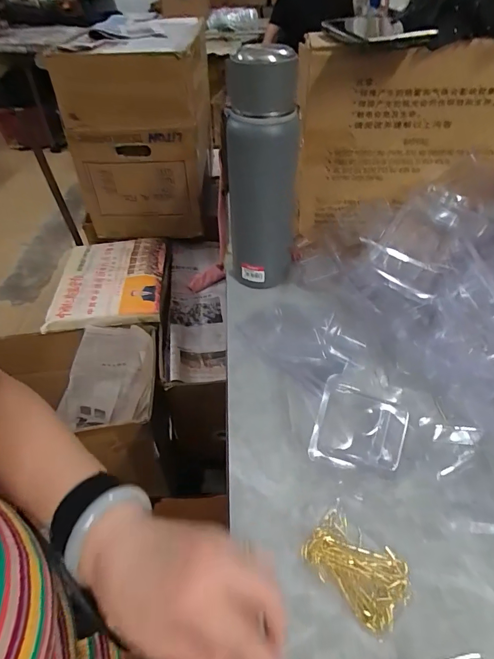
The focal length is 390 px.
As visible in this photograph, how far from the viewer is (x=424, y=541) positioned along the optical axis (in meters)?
0.315

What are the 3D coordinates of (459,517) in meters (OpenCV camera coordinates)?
(0.174, 0.153, 0.327)

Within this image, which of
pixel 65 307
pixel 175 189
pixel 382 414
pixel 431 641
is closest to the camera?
pixel 431 641

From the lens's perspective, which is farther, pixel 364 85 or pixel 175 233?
pixel 175 233

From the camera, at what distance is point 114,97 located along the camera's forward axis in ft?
2.988

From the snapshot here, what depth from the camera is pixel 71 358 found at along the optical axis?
1.064m

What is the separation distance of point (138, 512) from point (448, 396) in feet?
1.031

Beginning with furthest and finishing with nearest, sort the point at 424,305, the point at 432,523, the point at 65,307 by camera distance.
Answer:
the point at 65,307, the point at 424,305, the point at 432,523

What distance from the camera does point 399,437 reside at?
356mm

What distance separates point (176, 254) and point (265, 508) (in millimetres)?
977

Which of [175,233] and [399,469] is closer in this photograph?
[399,469]

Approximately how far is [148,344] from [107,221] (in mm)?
437

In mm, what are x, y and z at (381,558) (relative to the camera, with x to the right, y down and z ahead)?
(100, 171, 299)

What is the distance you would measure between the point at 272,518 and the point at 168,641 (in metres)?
0.119

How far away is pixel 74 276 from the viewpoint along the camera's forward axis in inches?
41.68

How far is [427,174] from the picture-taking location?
19.68 inches

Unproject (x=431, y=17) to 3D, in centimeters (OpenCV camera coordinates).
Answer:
(18.8, -31.9, 38.4)

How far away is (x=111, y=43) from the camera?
39.36 inches

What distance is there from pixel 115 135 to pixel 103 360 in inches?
23.14

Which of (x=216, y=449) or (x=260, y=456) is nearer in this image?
(x=260, y=456)

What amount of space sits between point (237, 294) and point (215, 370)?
37.7 centimetres

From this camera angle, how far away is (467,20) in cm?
37.7

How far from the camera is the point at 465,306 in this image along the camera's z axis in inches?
16.11
